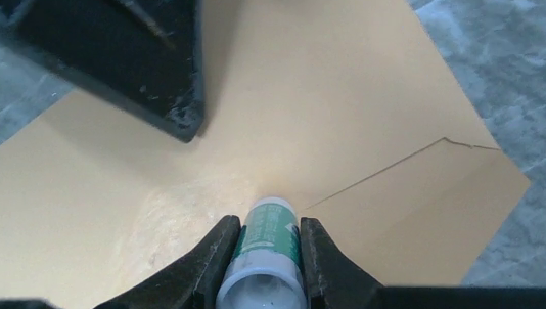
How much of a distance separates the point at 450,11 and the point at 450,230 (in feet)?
0.27

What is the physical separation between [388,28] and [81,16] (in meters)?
0.10

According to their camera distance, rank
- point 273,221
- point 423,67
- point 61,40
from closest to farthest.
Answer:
point 61,40
point 273,221
point 423,67

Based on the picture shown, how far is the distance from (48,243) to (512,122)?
18.3cm

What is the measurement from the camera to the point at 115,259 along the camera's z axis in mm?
174

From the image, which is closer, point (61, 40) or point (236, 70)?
point (61, 40)

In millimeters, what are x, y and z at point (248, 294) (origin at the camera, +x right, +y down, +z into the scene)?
(-6, 33, 105)

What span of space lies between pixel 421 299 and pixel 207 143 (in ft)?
0.46

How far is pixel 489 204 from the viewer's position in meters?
0.17

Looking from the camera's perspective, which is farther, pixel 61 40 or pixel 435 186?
pixel 435 186

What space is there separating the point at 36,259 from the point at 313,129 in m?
0.12

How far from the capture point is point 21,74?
0.17 meters

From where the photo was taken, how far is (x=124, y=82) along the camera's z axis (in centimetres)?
12.3

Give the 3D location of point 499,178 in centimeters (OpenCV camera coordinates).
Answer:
(8.6, 0.9, 16.4)

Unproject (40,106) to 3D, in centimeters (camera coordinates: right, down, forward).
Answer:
(-8.7, -1.8, 16.9)

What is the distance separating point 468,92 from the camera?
161mm

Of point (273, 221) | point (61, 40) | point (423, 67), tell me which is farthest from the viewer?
point (423, 67)

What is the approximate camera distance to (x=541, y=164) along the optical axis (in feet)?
0.54

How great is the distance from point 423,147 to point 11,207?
159 millimetres

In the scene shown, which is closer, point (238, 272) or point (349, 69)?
point (238, 272)

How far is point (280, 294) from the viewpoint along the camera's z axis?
4.09 inches

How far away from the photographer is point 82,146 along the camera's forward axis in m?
0.17

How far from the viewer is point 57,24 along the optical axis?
0.323 ft
